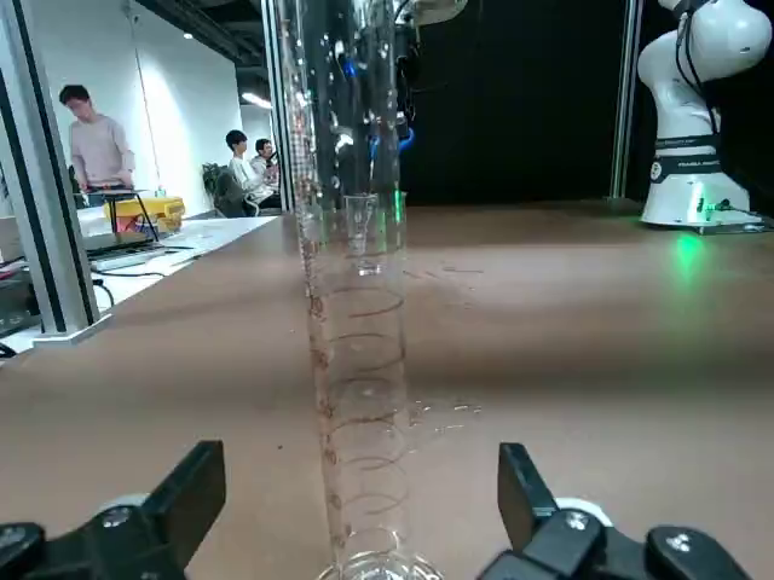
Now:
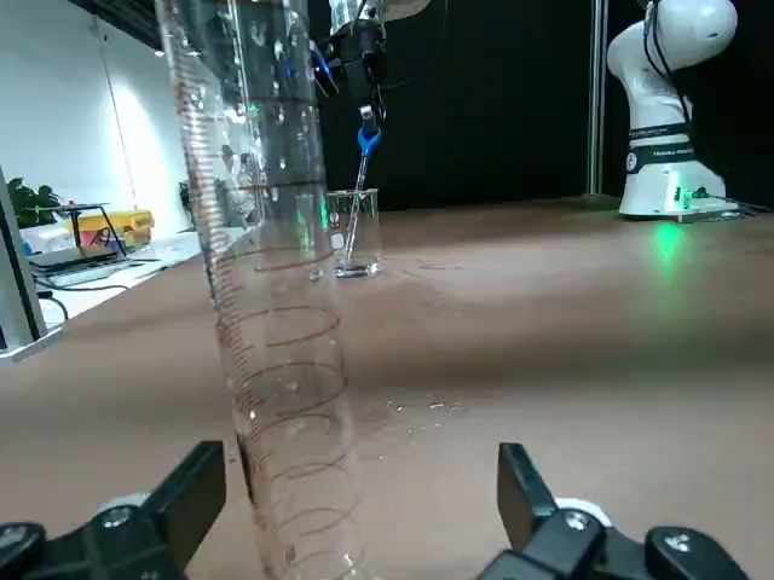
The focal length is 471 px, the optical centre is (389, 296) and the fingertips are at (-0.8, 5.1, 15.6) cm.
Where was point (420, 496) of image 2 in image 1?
[444, 488]
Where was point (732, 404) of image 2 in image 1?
[734, 419]
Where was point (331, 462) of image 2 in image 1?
[390, 459]
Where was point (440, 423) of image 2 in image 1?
[463, 424]
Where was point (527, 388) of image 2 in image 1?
[543, 393]
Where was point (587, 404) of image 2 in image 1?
[597, 411]
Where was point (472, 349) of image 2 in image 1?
[492, 354]
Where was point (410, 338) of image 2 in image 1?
[435, 341]
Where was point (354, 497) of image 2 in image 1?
[406, 486]
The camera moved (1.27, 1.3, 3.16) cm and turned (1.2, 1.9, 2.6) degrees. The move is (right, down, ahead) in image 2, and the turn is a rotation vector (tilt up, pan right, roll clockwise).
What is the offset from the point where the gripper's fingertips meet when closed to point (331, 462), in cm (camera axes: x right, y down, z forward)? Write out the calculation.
Match in image 1: (390, 459)
Lens distortion: small
With the camera's turn undone = (390, 459) rotated by (-1.2, -1.9, -2.6) degrees = (382, 470)
Shift in x = 382 - 331 = 51 px
Pixels from centre = 382 - 389 = -7 px
Depth = (focal length * move right - pixels from centre * move ahead) / shift = (471 * 1.27 - (-7) * 3.16) / 51 = (598.17 - (-22.12)) / 51 = 620.29 / 51 = 12.2 cm
Right of the camera = (x - centre x) * depth / focal length = (331 - 389) * 12.2 / 471 = -1.5 cm
Down from the camera = (y - centre y) * depth / focal length = (462 - 296) * 12.2 / 471 = 4.3 cm
From the fingertips = (right, down, depth) - fingertips = (-1.5, 4.3, 12.2) - (-0.8, 5.1, 15.6) = (-0.7, -0.8, -3.4) cm
Would closing now pinch that exact spot? maybe
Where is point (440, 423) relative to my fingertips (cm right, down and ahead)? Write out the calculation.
Match in image 1: (463, 424)
Lens distortion: small, but there's too little parallax to triangulate reliably
Depth ≈ 28.0 cm
Right of the camera = (x - centre x) * depth / focal length = (440 - 389) * 28.0 / 471 = 3.0 cm
Down from the camera = (y - centre y) * depth / focal length = (423 - 296) * 28.0 / 471 = 7.5 cm
From the fingertips = (right, down, depth) - fingertips = (3.0, 7.5, 28.0) - (-0.8, 5.1, 15.6) = (3.8, 2.4, 12.4) cm
Would closing now pinch that exact spot? no
